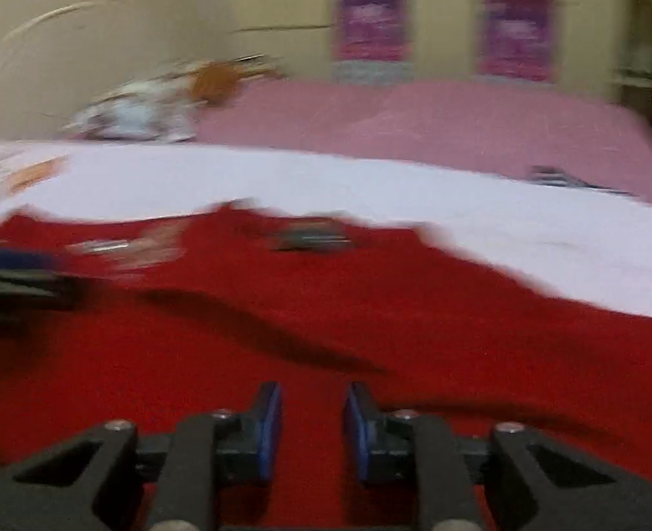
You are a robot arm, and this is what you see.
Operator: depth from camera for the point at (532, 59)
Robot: 215 cm
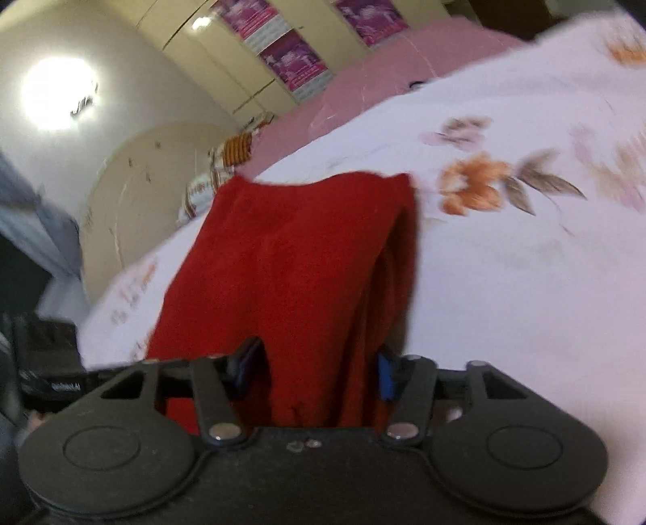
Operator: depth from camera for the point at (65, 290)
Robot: 113 cm
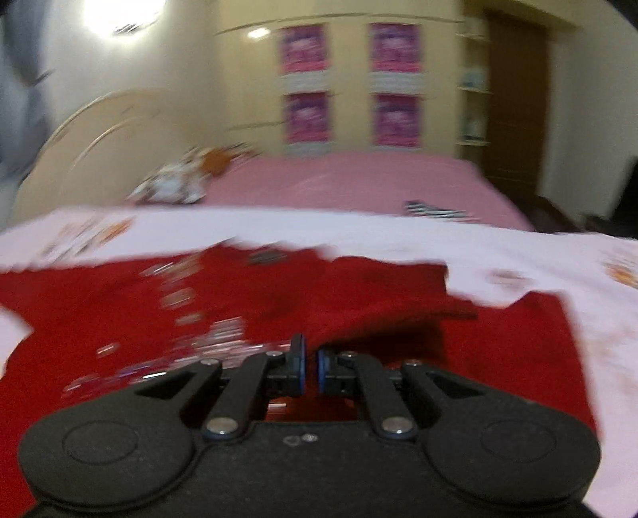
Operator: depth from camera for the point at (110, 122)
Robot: 120 cm
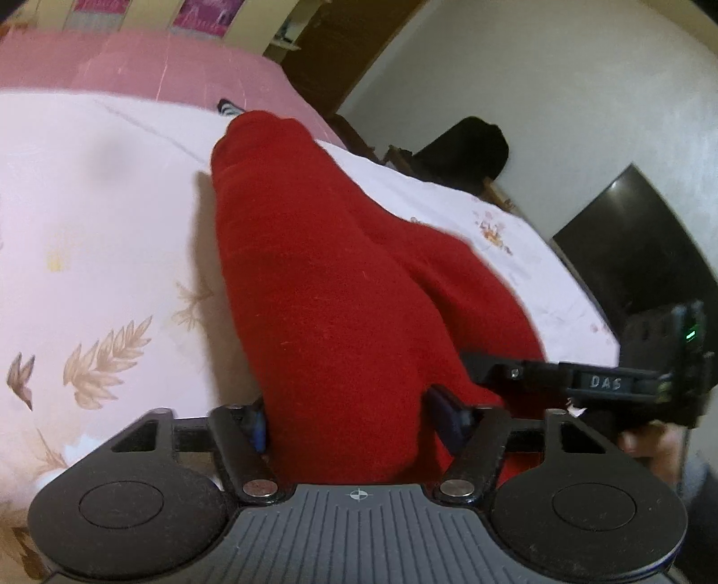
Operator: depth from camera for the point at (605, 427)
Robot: 15 cm
